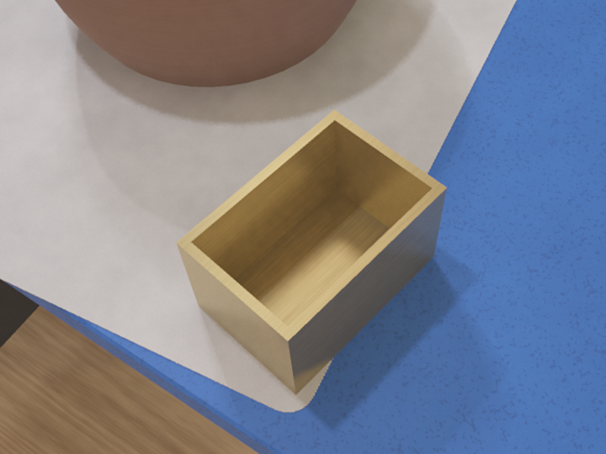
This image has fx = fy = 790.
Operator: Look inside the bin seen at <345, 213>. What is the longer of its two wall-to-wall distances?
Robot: around 10.9cm
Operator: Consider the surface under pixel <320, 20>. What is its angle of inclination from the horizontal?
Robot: around 76 degrees
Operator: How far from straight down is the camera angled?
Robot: around 32 degrees
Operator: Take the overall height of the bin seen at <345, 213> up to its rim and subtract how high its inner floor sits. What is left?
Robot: around 6.7cm
